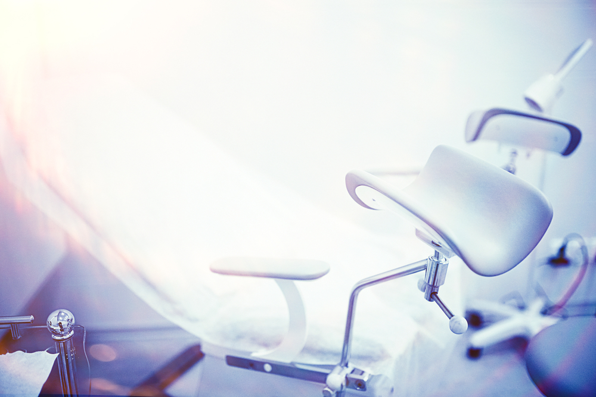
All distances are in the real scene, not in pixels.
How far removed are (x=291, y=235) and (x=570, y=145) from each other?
1172mm

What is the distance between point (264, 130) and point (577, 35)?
61.5 inches

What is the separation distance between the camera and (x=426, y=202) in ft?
3.00

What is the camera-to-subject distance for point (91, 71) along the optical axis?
55.5 inches

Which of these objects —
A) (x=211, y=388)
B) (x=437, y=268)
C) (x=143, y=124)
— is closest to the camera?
(x=437, y=268)

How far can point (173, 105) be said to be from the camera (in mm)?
1490

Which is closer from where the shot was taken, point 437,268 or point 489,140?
point 437,268

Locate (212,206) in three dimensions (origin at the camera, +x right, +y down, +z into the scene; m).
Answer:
(-0.35, 0.03, 1.38)

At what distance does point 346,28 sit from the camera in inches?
59.2

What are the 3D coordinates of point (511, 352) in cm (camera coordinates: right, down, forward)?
(98, 70, 154)

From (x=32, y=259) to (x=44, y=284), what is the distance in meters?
0.14

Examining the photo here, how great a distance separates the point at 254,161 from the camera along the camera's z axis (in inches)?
63.3

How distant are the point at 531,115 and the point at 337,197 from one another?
0.86 m

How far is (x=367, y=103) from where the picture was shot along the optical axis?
62.8 inches

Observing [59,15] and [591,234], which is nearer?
[59,15]

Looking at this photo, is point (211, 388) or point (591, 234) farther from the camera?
point (591, 234)

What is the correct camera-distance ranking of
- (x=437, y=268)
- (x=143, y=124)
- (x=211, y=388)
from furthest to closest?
(x=143, y=124), (x=211, y=388), (x=437, y=268)

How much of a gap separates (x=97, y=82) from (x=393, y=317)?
141 cm

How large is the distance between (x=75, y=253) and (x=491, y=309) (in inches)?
79.9

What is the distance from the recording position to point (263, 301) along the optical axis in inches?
49.0

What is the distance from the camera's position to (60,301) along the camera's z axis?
1571 millimetres

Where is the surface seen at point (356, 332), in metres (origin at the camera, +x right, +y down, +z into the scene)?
(0.18, 0.40, 1.01)

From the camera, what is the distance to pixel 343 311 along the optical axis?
1130mm
